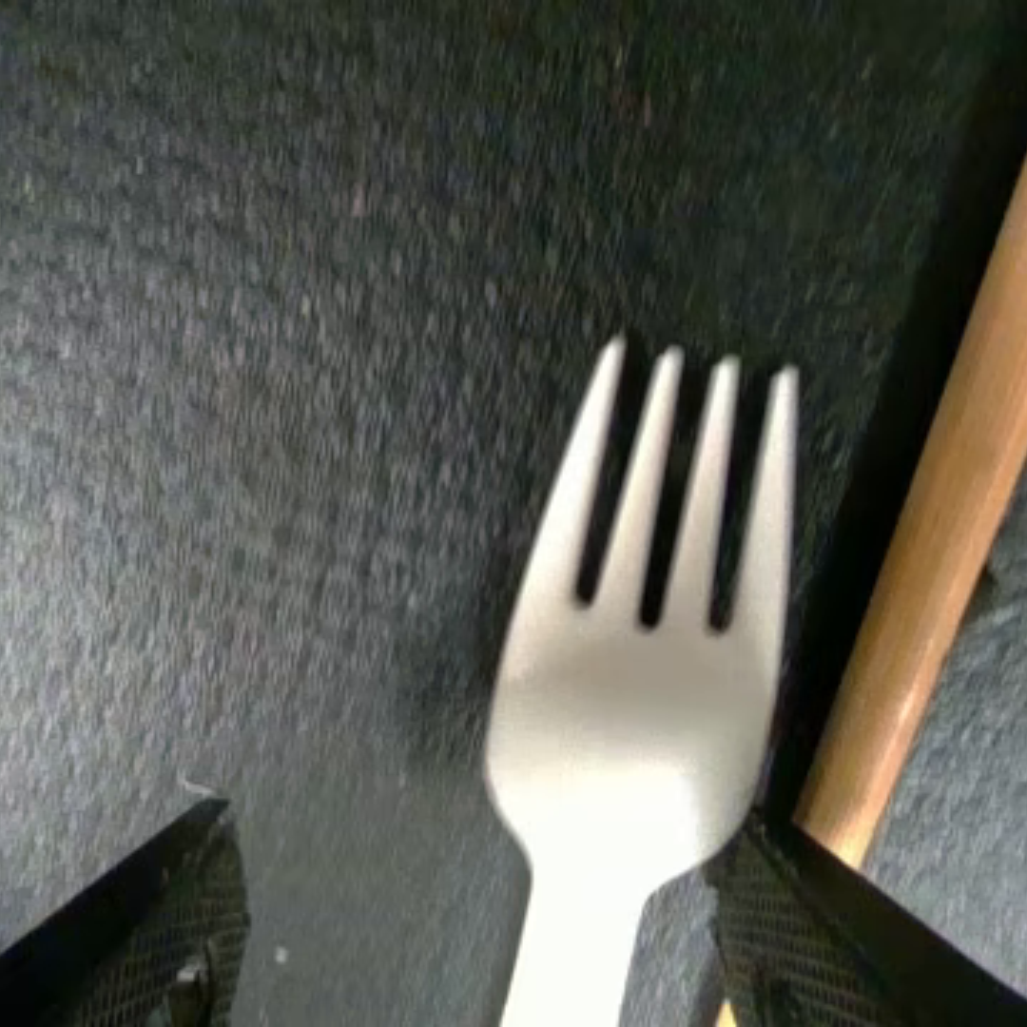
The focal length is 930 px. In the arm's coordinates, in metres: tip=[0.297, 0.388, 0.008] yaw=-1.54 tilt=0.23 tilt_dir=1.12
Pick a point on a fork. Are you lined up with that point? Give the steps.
Fork: pixel (634, 703)
Going straight down, the gripper lands at: (503, 781)
Offset right in the picture ≈ 0.013 m
Offset up in the picture ≈ 0.012 m
Picture right, in the arm's axes = (cos(yaw), sin(yaw)) = (cos(-1.54), sin(-1.54)) = (0.031, -1.000)
Picture up, in the arm's axes = (-sin(yaw), cos(yaw)) = (1.000, 0.031)
Move = offset right * picture right + offset up * picture up = 0.013 * (0.031, -1.000) + 0.012 * (1.000, 0.031) = (0.012, -0.013) m
New position = tip + move = (0.297, 0.388) + (0.012, -0.013) = (0.309, 0.375) m
Length of the move = sqrt(0.012^2 + (-0.013)^2) = 0.018 m
Lined up (within 0.02 m)? 0.018 < 0.02, so yes
